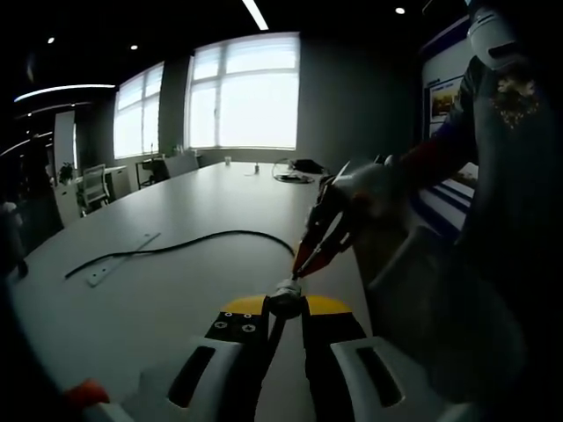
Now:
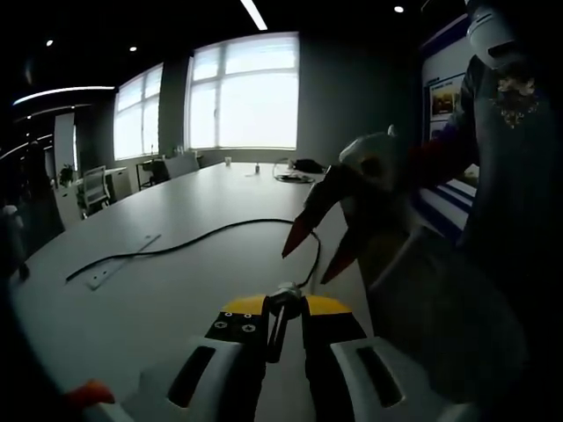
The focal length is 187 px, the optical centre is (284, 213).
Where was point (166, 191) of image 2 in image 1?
[166, 190]
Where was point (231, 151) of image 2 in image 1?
[231, 151]
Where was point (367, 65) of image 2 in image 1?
[367, 66]
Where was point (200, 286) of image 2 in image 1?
[199, 284]
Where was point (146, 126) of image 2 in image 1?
[146, 124]
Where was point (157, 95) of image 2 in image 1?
[157, 94]
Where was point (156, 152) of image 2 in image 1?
[155, 151]
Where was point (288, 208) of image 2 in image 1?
[287, 208]
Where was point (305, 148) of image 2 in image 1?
[305, 148]
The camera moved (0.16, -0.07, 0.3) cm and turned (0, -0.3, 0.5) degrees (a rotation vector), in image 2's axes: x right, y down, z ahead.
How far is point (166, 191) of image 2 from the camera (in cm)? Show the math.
Match in image 1: (166, 190)
Lens distortion: too large to triangulate
Depth ≈ 95.2 cm
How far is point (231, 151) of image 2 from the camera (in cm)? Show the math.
Match in image 1: (231, 151)
Lens distortion: small
Corrected for the turn = (231, 151) rotated by (0, 0.3, -0.5) degrees = (232, 152)
Shift in x = 232 - 231 = 1 px, too small to triangulate
Depth ≈ 248.1 cm
